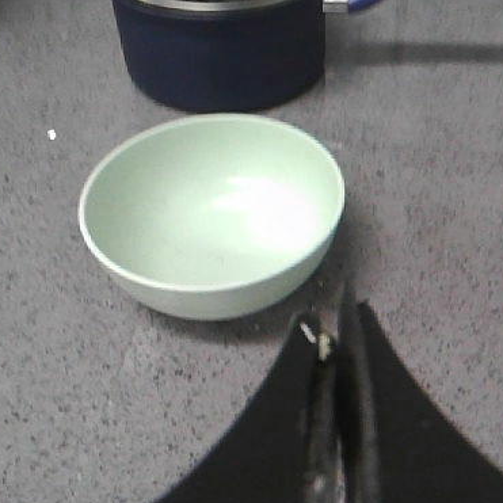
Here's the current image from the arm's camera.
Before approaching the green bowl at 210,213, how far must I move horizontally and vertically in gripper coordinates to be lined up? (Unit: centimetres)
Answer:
7.2 centimetres to the left, then 9.0 centimetres down
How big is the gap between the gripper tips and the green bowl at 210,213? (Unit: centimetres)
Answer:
about 29.4 centimetres
